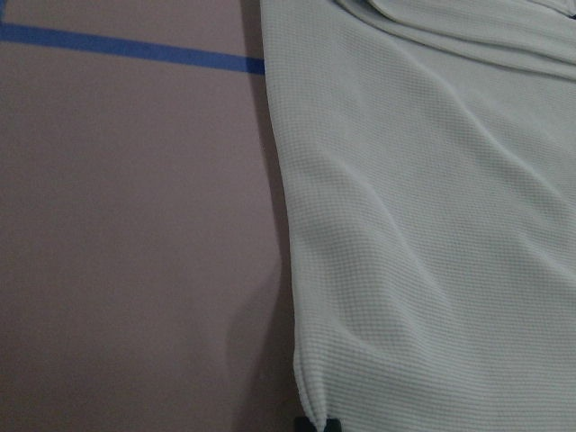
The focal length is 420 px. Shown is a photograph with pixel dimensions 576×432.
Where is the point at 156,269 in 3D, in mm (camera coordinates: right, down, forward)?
(-62, 24, 196)

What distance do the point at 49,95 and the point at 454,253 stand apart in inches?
9.14

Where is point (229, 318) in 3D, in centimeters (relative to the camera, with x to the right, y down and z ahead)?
(-2.7, 4.7, 19.5)

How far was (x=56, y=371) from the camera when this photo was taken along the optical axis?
0.560ft

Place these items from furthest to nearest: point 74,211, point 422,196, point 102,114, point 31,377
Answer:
point 422,196
point 102,114
point 74,211
point 31,377

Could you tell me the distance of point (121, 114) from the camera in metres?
0.221

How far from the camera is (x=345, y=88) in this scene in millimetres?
259

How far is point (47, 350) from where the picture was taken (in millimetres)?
173

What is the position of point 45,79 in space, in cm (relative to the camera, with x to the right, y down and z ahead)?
(-12.6, -7.2, 21.7)

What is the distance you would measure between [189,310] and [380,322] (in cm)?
8.7

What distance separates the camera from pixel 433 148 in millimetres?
262

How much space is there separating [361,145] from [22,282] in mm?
184

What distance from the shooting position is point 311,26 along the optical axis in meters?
0.270

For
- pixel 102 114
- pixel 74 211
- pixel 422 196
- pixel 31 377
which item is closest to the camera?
pixel 31 377

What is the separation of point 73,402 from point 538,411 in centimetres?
21.7

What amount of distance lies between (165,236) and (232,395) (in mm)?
80

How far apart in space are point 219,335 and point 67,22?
0.191 meters

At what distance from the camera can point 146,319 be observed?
18.7cm

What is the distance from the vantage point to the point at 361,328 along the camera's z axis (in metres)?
0.185

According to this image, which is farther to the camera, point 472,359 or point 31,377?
point 472,359

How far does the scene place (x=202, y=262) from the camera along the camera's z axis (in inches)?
7.96

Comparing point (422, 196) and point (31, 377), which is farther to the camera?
point (422, 196)

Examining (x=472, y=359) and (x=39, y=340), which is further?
(x=472, y=359)
